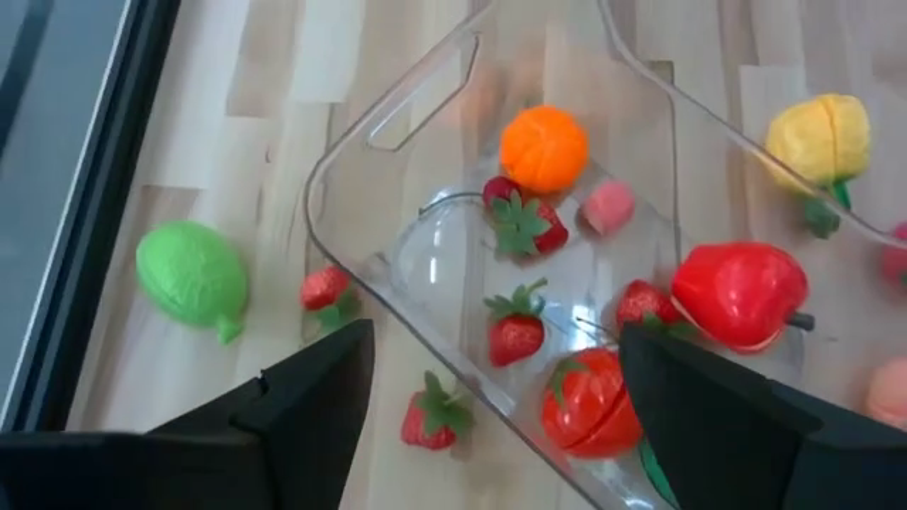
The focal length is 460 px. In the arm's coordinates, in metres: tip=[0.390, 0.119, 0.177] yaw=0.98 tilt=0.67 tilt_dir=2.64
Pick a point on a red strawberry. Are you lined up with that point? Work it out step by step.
Red strawberry: at (440, 418)
Going straight down, the gripper lands at: (496, 383)
Gap right in the picture: about -0.030 m
Gap up in the picture: about -0.019 m
Picture right, in the arm's axes = (cos(yaw), sin(yaw)) = (cos(0.98), sin(0.98)) = (0.557, 0.830)
Picture up, in the arm's axes = (-sin(yaw), cos(yaw)) = (-0.830, 0.557)
Move = gap right * picture right + gap up * picture up = -0.030 * (0.557, 0.830) + (-0.019) * (-0.830, 0.557) = (-0.001, -0.035) m
Target = tip + move = (0.390, 0.119) + (-0.001, -0.035) = (0.389, 0.084) m
Distance to move = sqrt((-0.001)^2 + (-0.035)^2) = 0.035 m
Lined up (within 0.02 m)? 0.035 >= 0.02, so no
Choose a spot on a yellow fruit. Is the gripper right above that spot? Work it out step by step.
Yellow fruit: at (817, 139)
Going straight down, the gripper lands at: (496, 383)
Gap right in the picture: about 0.182 m
Gap up in the picture: about 0.127 m
Picture right, in the arm's axes = (cos(yaw), sin(yaw)) = (cos(0.98), sin(0.98)) = (0.557, 0.830)
Picture up, in the arm's axes = (-sin(yaw), cos(yaw)) = (-0.830, 0.557)
Move = gap right * picture right + gap up * picture up = 0.182 * (0.557, 0.830) + 0.127 * (-0.830, 0.557) = (-0.004, 0.222) m
Target = tip + move = (0.390, 0.119) + (-0.004, 0.222) = (0.386, 0.341) m
Distance to move = sqrt((-0.004)^2 + 0.222^2) = 0.222 m
Lined up (within 0.02 m)? 0.222 >= 0.02, so no
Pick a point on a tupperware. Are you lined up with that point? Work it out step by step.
Tupperware: at (536, 51)
Going straight down, the gripper lands at: (496, 383)
Gap right in the picture: about 0.034 m
Gap up in the picture: about 0.223 m
Picture right, in the arm's axes = (cos(yaw), sin(yaw)) = (cos(0.98), sin(0.98)) = (0.557, 0.830)
Picture up, in the arm's axes = (-sin(yaw), cos(yaw)) = (-0.830, 0.557)
Move = gap right * picture right + gap up * picture up = 0.034 * (0.557, 0.830) + 0.223 * (-0.830, 0.557) = (-0.166, 0.152) m
Target = tip + move = (0.390, 0.119) + (-0.166, 0.152) = (0.224, 0.271) m
Distance to move = sqrt((-0.166)^2 + 0.152^2) = 0.225 m
Lined up (within 0.02 m)? 0.225 >= 0.02, so no
